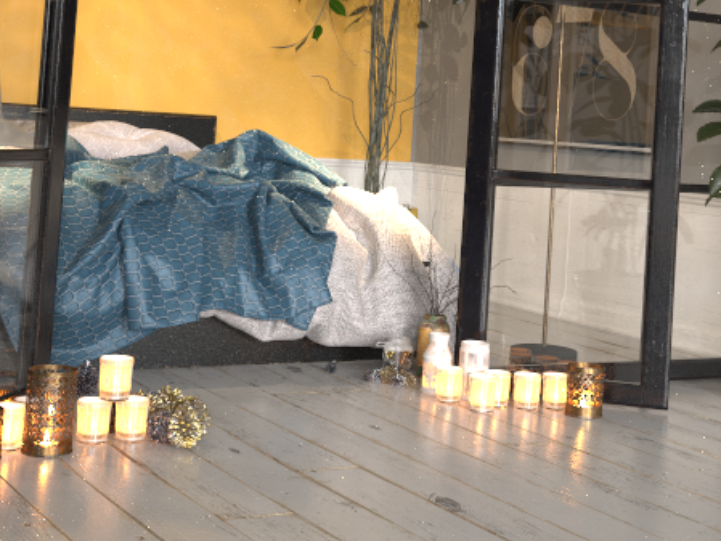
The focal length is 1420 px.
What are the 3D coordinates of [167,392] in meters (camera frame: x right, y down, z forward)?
(-0.48, 0.30, 3.65)

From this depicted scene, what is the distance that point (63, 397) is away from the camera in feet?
10.9

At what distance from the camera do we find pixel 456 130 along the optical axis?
6.95 metres

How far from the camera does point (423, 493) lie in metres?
3.18

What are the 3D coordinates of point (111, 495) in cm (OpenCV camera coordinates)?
(-51, 45, 304)

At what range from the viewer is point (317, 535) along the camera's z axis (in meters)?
2.84

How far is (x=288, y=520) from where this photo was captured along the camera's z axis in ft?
9.60

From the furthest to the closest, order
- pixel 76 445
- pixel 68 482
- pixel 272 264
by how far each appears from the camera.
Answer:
pixel 272 264 > pixel 76 445 > pixel 68 482

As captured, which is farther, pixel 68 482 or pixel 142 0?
pixel 142 0

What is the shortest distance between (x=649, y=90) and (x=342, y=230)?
44.2 inches

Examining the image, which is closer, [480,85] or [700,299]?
[480,85]

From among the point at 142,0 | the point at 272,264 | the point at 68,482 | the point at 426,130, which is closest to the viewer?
the point at 68,482

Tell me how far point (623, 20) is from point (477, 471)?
151cm

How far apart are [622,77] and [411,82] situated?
3.14 meters

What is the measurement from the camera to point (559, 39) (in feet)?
13.8

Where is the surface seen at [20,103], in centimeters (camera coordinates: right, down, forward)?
(-83, -41, 347)

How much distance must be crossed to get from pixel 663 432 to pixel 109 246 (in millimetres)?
1673

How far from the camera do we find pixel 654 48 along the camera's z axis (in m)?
4.14

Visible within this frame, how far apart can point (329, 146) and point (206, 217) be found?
2.55 meters

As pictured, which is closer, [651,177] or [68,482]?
[68,482]

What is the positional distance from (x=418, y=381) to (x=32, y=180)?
4.85 feet

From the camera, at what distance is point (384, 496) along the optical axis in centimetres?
314

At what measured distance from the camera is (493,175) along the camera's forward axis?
14.1 feet
